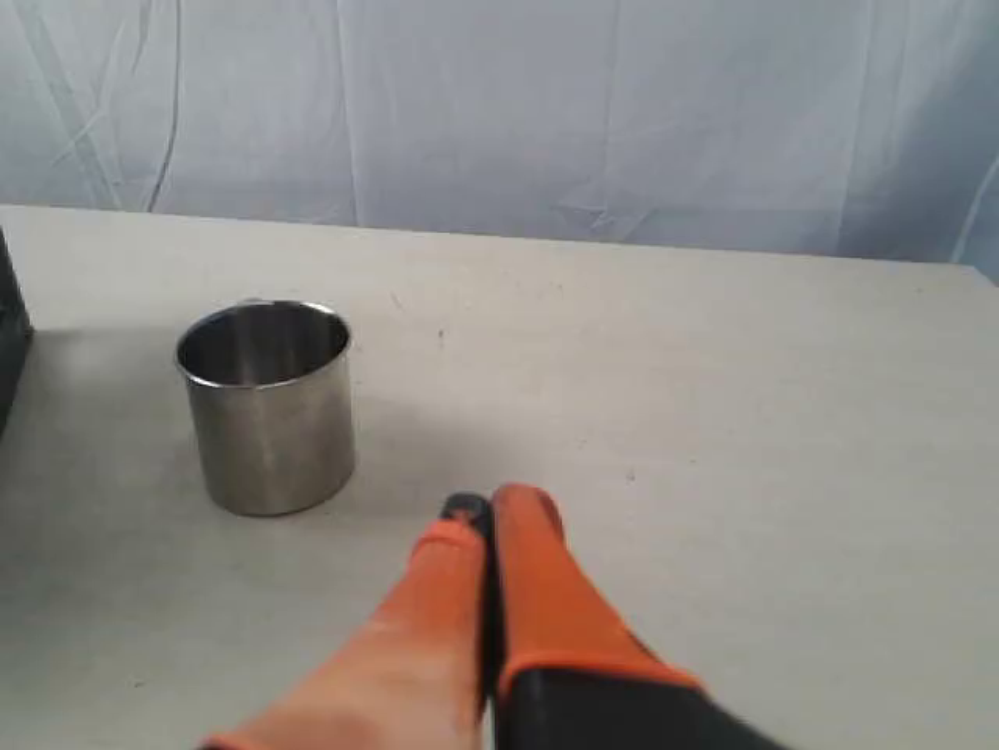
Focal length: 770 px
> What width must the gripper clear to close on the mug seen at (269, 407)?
Roughly 3 in.
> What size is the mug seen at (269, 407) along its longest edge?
Around 5 in long.
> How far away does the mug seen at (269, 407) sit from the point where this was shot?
14 in.
